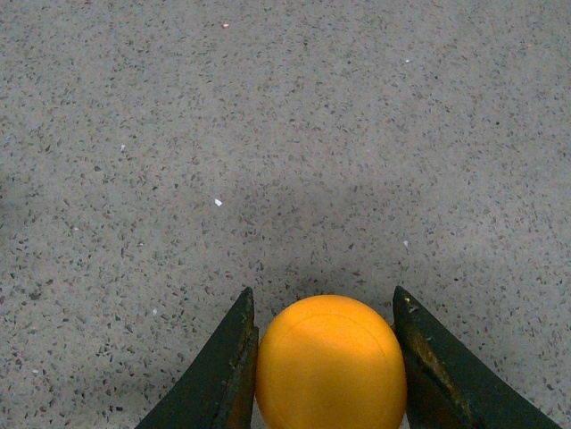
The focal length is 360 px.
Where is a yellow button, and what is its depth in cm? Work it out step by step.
Pixel: (330, 373)
Edges: (258, 361), (402, 361)
Size in pixels = 402 − 258 = 144 px
Physical size ≈ 3.3 cm
Depth = focal length × physical size / size in pixels = 360 × 3.3 / 144 = 8.2 cm
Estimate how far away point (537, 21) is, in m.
0.249
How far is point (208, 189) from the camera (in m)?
0.179
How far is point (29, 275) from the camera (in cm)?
15.6
